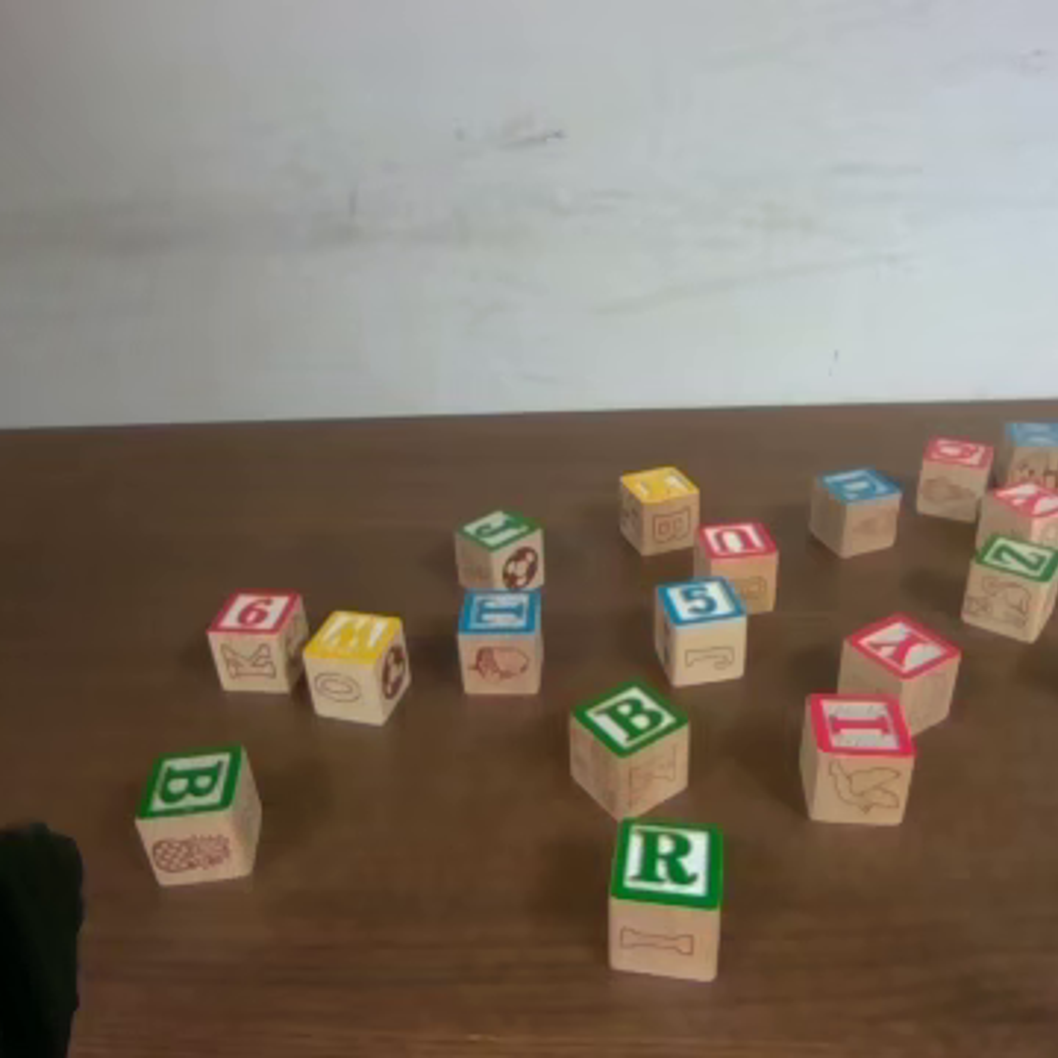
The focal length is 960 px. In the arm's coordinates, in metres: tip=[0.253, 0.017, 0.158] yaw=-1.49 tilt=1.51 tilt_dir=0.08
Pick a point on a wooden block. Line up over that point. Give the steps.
Wooden block: at (198, 821)
Spot straight below the gripper: below the picture
Gap right in the picture: about -0.115 m
Gap up in the picture: about 0.146 m
Picture right, in the arm's axes = (cos(yaw), sin(yaw)) = (cos(-1.49), sin(-1.49)) = (0.081, -0.997)
Picture up, in the arm's axes = (-sin(yaw), cos(yaw)) = (0.997, 0.081)
Move = gap right * picture right + gap up * picture up = -0.115 * (0.081, -0.997) + 0.146 * (0.997, 0.081) = (0.136, 0.126) m
New position = tip + move = (0.253, 0.017) + (0.136, 0.126) = (0.389, 0.143) m
Distance to move = sqrt(0.136^2 + 0.126^2) = 0.185 m
Already lined up (within 0.02 m)? 0.185 >= 0.02, so no
